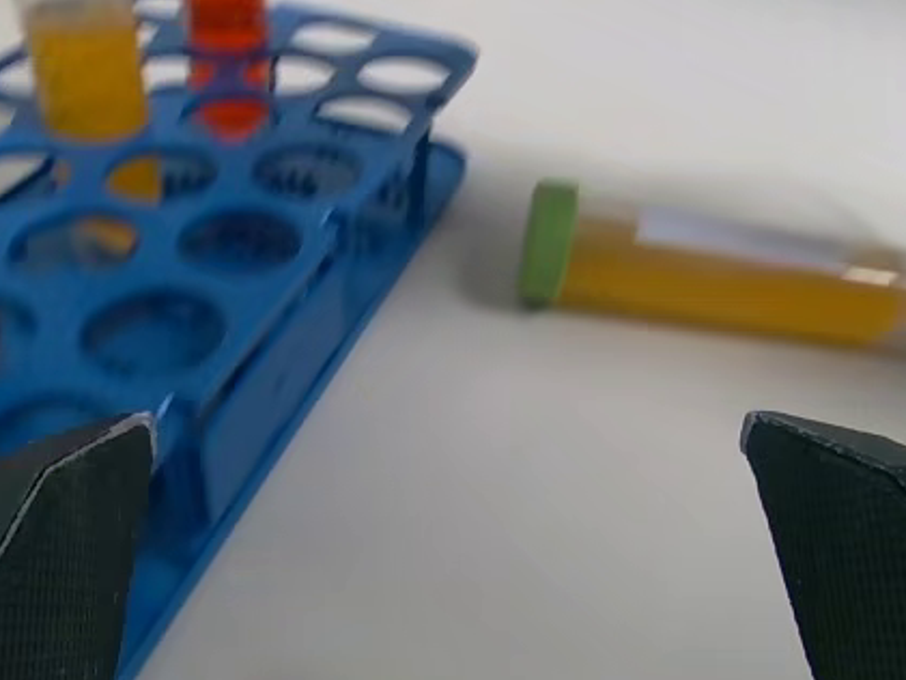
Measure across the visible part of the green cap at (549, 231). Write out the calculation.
Real span: about 3.6 cm
Opposite edges: (536, 306), (559, 181)
Span in pixels = sqrt((559 - 536)^2 + (306 - 181)^2) = 127 px
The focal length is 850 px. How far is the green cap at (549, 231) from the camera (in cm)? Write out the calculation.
Depth = focal length * real span / span in pixels = 850 * 3.6 / 127 = 24.1 cm
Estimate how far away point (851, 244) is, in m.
0.244
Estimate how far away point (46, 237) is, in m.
0.206
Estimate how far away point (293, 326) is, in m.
0.197
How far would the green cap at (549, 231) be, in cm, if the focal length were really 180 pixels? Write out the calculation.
Depth = focal length * real span / span in pixels = 180 * 3.6 / 127 = 5.1 cm
